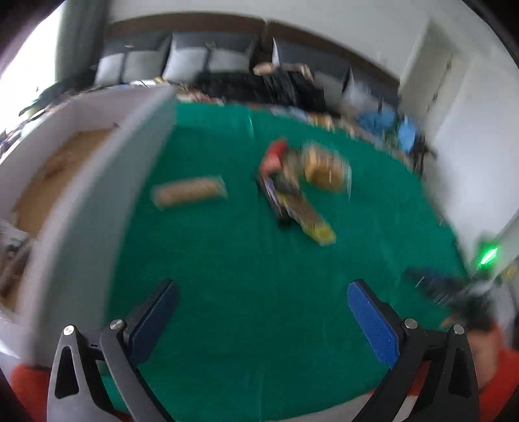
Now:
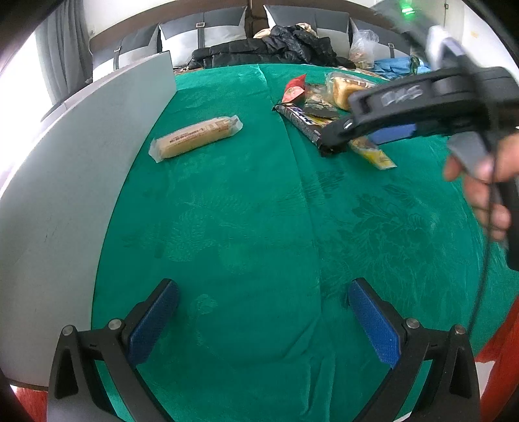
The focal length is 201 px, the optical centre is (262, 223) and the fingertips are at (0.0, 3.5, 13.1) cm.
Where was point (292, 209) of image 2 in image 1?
[251, 269]
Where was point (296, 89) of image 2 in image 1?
[274, 159]
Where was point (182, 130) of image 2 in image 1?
[178, 182]
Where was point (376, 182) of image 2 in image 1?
[313, 256]
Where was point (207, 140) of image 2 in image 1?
[198, 200]
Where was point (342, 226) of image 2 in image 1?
[281, 286]
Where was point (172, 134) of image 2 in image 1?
[169, 183]
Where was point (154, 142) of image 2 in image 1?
[154, 187]
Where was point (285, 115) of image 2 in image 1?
[260, 185]
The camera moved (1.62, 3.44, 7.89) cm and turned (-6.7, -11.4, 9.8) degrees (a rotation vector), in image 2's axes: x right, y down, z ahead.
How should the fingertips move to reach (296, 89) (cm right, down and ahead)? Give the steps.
Match in image 1: (274, 159)
Lens distortion: too large to triangulate
Estimated depth ≈ 23.3 cm
Right of the camera ≈ 4.8 cm
Down from the camera ≈ -18.7 cm
From the fingertips = (right, down, depth) − fingertips = (4.8, -18.7, 23.3) − (0.0, 3.5, 13.1) = (4.8, -22.2, 10.2) cm
Would the fingertips close on that exact spot? no
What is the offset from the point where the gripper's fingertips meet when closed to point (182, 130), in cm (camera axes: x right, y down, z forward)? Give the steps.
Match in image 1: (178, 182)
Lens distortion: too large to triangulate
Estimated depth ≈ 18.8 cm
Right of the camera ≈ -8.7 cm
Down from the camera ≈ -10.0 cm
From the fingertips = (right, down, depth) − fingertips = (-8.7, -10.0, 18.8) − (0.0, 3.5, 13.1) = (-8.7, -13.5, 5.7) cm
Would the fingertips close on that exact spot? no
